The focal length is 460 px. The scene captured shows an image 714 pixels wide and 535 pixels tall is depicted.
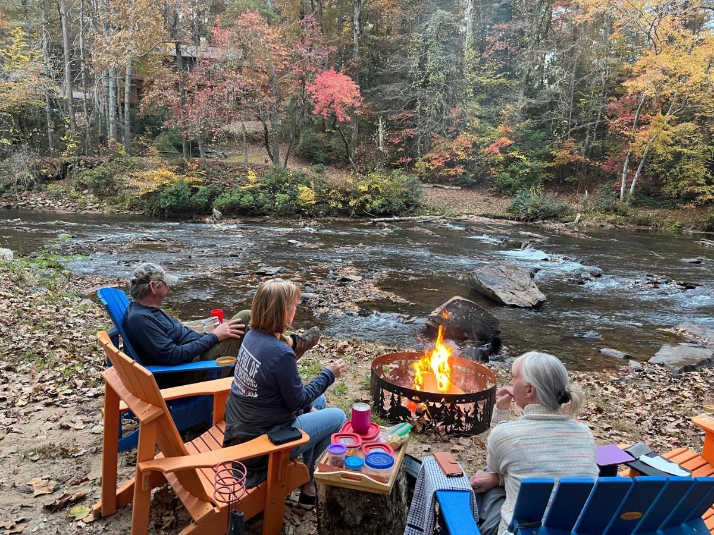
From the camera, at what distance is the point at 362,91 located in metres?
30.0

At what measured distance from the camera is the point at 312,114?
101 feet

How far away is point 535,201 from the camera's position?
23.9 metres

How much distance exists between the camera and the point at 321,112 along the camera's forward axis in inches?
1080

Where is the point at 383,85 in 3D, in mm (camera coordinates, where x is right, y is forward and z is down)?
(1675, 29016, -11497)

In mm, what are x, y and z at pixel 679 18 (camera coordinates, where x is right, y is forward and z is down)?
(14688, 20875, -11358)

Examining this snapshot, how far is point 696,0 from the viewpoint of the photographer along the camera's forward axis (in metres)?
20.8

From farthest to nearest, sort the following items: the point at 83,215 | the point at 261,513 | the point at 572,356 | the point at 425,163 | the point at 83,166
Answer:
the point at 425,163 → the point at 83,166 → the point at 83,215 → the point at 572,356 → the point at 261,513

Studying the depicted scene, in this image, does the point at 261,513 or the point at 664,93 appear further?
the point at 664,93

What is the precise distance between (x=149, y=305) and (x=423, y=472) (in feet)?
8.03

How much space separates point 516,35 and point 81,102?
1187 inches

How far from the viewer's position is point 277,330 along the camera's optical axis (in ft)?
8.58

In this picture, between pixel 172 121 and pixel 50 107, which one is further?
pixel 50 107

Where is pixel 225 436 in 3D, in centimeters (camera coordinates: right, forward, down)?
(-73, 257, 95)

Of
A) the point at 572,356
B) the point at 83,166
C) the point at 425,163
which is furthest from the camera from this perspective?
the point at 425,163

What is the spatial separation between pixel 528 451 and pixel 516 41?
117ft

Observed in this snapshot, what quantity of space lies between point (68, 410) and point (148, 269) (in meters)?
1.63

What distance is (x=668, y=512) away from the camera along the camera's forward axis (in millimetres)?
1756

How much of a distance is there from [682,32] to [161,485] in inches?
1073

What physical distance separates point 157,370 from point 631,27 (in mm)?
29122

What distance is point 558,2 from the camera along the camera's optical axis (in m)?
29.1

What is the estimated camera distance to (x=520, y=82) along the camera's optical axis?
30.1 m
